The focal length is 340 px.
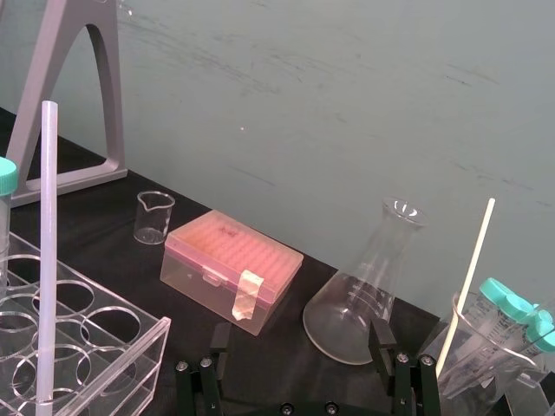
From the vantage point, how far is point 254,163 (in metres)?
0.739

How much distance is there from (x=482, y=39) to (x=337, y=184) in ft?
1.102

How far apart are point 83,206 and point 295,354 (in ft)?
0.966

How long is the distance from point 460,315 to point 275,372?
0.163 meters

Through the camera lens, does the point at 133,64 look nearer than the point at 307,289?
No

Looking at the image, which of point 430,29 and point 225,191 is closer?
point 430,29

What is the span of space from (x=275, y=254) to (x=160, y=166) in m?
0.581

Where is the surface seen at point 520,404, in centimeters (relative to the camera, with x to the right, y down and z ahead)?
(23.1, 18.4, 32.6)

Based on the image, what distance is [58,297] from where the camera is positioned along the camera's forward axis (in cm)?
27.5

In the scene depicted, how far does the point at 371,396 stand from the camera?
295 millimetres

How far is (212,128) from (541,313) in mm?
655

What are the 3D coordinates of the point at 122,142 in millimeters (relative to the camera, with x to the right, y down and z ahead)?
(-215, -96, 461)

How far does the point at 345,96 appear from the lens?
63.2cm

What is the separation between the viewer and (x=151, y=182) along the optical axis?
0.500 m

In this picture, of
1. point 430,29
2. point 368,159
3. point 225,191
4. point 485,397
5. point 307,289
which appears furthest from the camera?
point 225,191

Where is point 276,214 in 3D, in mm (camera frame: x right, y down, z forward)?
(-11, 2, 761)

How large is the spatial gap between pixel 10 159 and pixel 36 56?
0.346 ft

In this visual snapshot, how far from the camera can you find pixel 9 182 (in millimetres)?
193

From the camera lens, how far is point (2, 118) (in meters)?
0.523

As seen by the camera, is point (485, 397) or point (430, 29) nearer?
point (485, 397)

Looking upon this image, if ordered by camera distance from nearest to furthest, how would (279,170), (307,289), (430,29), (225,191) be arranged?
(307,289), (430,29), (279,170), (225,191)

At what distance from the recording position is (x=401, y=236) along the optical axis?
281 mm

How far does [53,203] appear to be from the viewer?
168 mm
